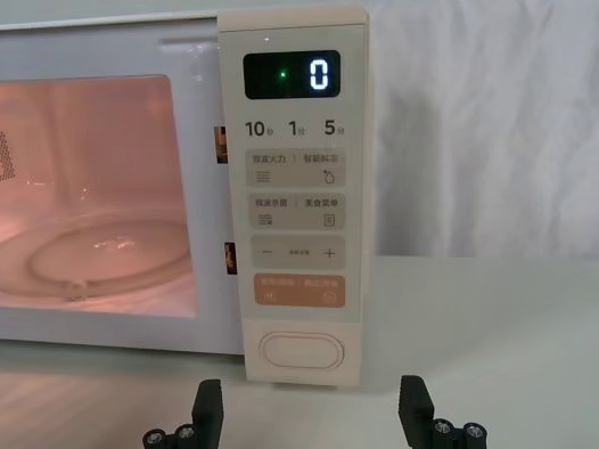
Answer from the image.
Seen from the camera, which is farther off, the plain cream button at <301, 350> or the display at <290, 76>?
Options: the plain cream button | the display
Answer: the plain cream button
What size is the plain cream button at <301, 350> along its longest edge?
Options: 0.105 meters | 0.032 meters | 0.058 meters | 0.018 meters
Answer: 0.058 meters
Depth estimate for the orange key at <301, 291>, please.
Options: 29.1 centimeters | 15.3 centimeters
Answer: 29.1 centimeters
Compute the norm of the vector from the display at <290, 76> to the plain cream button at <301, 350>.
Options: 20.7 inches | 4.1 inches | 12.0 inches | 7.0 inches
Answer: 7.0 inches
